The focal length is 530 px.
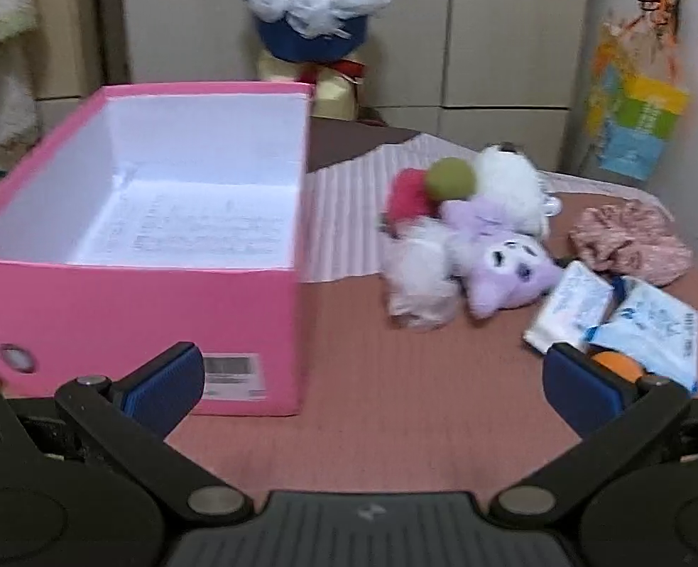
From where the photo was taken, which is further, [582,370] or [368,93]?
[368,93]

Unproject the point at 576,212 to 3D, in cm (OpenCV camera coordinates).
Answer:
(23.6, -7.0, 51.1)

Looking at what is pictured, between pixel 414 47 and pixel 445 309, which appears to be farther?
pixel 414 47

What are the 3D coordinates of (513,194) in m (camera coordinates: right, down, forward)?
(0.137, -0.073, 0.425)

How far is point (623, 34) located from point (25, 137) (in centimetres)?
136.9

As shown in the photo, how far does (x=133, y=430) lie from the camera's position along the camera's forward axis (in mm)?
79

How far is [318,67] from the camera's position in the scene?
882 mm

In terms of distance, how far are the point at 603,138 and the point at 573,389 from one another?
895 millimetres

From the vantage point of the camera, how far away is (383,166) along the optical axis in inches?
22.03

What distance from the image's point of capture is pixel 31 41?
1029 mm

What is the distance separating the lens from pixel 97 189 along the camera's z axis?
0.455 metres

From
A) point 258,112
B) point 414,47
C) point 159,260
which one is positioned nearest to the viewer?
point 159,260

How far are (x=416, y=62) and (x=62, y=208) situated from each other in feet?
3.009

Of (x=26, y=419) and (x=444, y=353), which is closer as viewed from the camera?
(x=26, y=419)

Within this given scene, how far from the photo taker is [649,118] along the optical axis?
0.765m

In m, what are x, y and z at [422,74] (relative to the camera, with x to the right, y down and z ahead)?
(0.165, -0.467, 1.114)

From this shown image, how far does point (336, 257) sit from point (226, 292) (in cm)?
20.0

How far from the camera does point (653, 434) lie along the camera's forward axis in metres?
0.072

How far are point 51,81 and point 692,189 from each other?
1428 mm

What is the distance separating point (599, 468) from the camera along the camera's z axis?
0.067 m

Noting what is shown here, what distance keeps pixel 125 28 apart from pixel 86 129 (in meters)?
0.721

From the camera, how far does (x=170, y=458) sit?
73mm

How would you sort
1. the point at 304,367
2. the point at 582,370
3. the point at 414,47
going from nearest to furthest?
1. the point at 582,370
2. the point at 304,367
3. the point at 414,47
